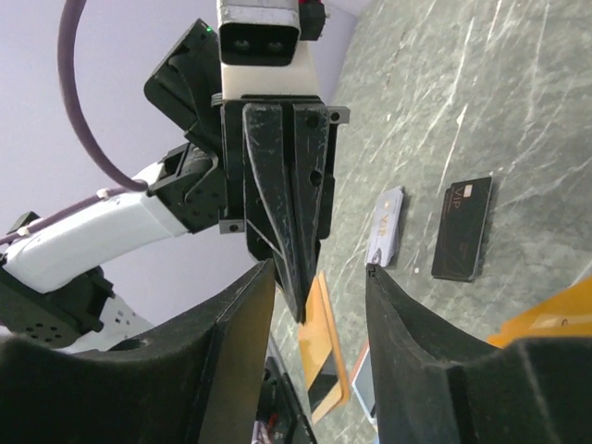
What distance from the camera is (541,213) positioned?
27.0 centimetres

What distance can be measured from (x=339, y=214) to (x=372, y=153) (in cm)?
11.3

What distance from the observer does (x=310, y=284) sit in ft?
0.728

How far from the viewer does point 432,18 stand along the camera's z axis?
1.703ft

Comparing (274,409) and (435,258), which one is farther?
(274,409)

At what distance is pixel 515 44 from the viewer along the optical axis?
345 mm

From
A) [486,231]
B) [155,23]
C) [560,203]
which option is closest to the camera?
[560,203]

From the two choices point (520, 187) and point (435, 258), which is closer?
point (520, 187)

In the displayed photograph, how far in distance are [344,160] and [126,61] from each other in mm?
461

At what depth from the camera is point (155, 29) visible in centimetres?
79.1

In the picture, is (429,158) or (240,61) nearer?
(240,61)

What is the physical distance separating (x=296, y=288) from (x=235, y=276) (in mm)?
706

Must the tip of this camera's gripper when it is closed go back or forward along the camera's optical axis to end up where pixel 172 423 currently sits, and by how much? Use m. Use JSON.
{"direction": "back", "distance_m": 0.089}

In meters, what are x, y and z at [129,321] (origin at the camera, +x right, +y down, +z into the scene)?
(-0.204, 0.122, 0.514)

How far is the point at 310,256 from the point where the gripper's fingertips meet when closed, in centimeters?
7.7

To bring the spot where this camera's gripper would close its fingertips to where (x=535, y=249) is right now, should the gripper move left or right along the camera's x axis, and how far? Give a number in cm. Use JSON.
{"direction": "right", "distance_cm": 16.1}

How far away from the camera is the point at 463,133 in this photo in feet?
1.262

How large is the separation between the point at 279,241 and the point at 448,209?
0.670 ft

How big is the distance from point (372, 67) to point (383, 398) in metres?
0.686

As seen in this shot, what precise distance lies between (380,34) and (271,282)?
0.675 metres

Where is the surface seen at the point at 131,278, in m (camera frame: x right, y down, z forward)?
(-0.335, 0.117, 0.861)

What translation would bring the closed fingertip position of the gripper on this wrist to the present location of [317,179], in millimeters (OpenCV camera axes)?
(5, -43, 92)

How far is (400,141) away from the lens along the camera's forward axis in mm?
509

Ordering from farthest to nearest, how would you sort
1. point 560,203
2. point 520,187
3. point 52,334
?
1. point 52,334
2. point 520,187
3. point 560,203

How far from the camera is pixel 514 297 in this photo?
274mm

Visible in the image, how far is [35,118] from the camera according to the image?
0.764 meters

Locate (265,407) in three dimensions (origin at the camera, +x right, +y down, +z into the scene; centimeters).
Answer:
(-4.8, 29.7, 65.0)
